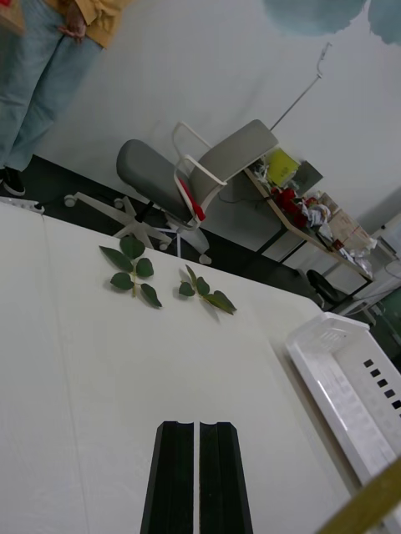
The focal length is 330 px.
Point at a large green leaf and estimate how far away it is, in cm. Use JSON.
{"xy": [117, 259], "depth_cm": 49.5}
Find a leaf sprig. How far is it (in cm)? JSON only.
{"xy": [204, 289], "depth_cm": 60.8}
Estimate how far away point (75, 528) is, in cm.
24.2
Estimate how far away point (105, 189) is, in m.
2.170
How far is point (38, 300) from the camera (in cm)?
35.4
